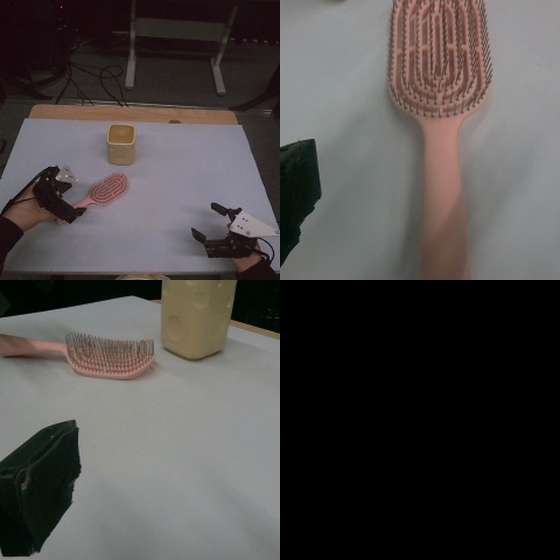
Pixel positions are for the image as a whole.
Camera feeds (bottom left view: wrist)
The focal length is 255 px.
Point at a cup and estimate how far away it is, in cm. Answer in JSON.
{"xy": [196, 315], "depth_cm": 32.1}
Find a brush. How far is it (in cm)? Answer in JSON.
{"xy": [100, 352], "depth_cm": 33.9}
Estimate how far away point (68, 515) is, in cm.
17.2
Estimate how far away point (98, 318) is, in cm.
52.0
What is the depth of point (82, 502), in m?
0.180
